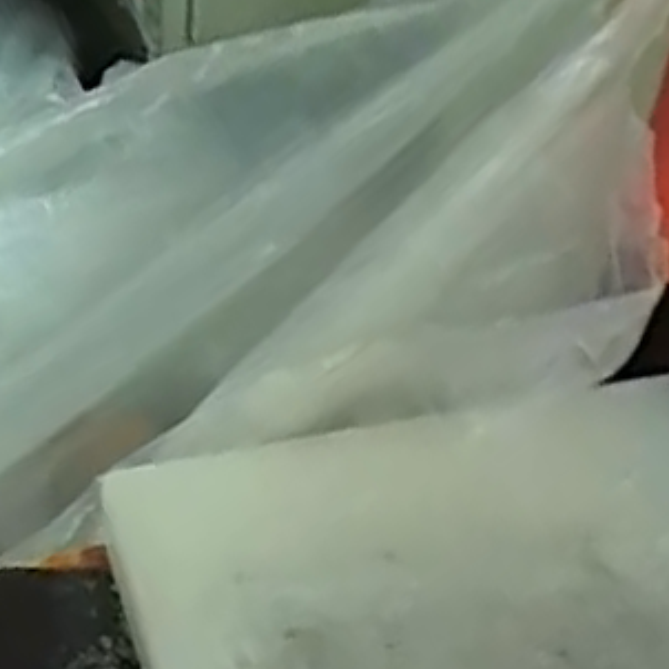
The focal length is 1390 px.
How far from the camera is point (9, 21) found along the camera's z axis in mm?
1390

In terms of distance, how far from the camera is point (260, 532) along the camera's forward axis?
20.78 inches

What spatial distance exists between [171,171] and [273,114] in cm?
6.6

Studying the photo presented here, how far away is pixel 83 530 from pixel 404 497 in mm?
154

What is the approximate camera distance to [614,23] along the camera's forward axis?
0.54 m

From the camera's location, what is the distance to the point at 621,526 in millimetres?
550

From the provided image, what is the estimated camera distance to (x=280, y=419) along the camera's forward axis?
585 mm

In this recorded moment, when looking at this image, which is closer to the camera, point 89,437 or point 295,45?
point 295,45

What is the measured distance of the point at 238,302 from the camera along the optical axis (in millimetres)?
645

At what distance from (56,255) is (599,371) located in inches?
11.68

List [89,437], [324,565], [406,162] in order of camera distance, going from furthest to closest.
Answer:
1. [89,437]
2. [406,162]
3. [324,565]

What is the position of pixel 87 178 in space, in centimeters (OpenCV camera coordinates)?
(-12.7, -8.0, 71.2)

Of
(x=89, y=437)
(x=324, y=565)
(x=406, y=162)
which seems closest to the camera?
(x=324, y=565)

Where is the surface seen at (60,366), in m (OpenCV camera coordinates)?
(-0.133, 0.016, 0.667)

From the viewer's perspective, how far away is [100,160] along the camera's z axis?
2.314ft

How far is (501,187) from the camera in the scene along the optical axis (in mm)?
564

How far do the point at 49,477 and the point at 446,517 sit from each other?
0.25 meters

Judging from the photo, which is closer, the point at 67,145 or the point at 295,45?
the point at 295,45

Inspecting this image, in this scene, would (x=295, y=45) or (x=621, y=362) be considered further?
(x=295, y=45)

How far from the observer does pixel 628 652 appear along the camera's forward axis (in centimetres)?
50.9

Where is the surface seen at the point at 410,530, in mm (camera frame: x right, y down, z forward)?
(30, 77, 541)

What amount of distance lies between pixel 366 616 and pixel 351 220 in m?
0.19

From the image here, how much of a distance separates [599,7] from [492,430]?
0.17 meters
